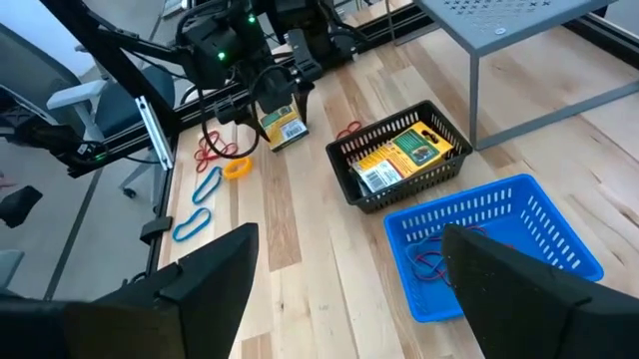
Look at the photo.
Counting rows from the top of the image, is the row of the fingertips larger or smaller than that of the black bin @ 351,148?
larger

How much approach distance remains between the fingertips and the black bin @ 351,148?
about 34.5 centimetres

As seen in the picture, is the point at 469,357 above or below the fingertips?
below

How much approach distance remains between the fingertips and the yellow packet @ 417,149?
about 31.1 centimetres

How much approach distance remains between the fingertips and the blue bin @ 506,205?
about 22.1 centimetres

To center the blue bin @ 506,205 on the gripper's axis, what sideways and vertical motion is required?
right by 19.1 centimetres, then down by 9.2 centimetres

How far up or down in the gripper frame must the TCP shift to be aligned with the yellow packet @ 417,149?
down by 5.3 centimetres

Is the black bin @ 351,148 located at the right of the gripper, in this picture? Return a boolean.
true

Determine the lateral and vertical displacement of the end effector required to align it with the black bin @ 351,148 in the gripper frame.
right by 3.3 centimetres, then down by 6.1 centimetres

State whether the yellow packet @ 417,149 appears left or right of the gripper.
right

